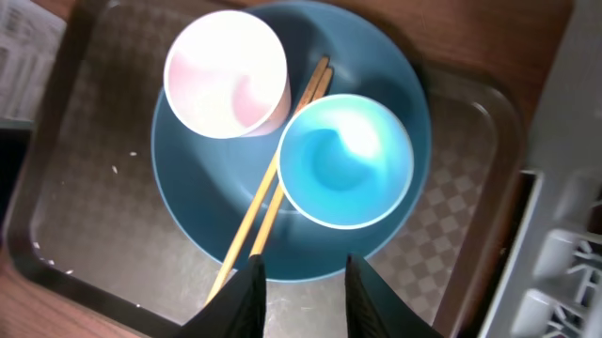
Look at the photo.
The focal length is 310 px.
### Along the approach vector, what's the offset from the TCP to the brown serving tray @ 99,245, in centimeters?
Still 15.9 cm.

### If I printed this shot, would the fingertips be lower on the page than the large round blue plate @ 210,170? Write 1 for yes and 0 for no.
1.

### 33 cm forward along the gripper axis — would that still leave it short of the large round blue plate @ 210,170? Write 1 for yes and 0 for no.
0

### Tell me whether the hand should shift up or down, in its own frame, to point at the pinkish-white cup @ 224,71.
It's up in the gripper's frame.

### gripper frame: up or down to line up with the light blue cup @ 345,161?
Move down.

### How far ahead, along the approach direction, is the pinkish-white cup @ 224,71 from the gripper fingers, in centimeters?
The pinkish-white cup @ 224,71: 17.1 cm.

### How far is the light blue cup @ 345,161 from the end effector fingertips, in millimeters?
It's 171 mm.

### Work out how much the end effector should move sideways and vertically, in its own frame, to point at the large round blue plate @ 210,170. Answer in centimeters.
Go 7.8 cm left and 4.2 cm down.

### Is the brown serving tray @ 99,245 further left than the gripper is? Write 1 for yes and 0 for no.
1

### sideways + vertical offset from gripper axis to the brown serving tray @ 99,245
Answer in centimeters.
It's 19.2 cm left and 11.7 cm down.

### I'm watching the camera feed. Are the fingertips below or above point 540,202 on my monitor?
In the photo, the fingertips are below point 540,202.

